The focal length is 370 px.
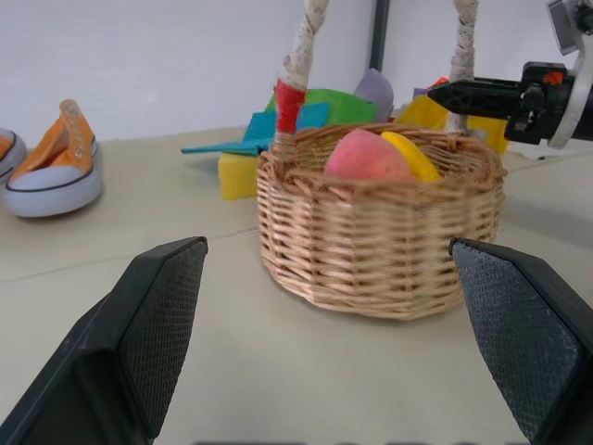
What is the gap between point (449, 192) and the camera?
0.23 metres

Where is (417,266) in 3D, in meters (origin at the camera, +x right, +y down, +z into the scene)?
(0.081, 0.029, 0.245)

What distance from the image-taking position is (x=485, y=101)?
1.011 feet

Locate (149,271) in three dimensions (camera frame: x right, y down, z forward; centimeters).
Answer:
(-2.9, 0.9, 7.2)

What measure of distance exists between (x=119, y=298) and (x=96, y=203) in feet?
1.42

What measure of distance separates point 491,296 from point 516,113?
0.922ft

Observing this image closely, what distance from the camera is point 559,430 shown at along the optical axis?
0.06 meters

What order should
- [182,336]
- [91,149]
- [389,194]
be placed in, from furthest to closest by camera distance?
[91,149] > [389,194] > [182,336]

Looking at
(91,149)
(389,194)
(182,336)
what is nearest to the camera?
(182,336)

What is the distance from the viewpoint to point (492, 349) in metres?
0.08

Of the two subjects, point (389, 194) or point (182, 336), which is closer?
point (182, 336)

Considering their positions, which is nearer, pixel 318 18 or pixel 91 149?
pixel 318 18

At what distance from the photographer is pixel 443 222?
0.772ft

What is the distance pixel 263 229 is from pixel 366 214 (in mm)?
94

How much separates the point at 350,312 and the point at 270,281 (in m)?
0.07

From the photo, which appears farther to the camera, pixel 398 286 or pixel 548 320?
pixel 398 286

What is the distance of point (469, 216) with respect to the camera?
24.2 centimetres

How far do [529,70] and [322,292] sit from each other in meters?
0.25

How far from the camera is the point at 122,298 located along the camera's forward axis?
66mm

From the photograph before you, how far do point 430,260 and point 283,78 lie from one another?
153 millimetres

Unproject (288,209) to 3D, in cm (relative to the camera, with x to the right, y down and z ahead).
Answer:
(-0.6, -1.0, 26.1)

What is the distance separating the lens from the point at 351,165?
27.3 cm

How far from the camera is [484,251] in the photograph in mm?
88
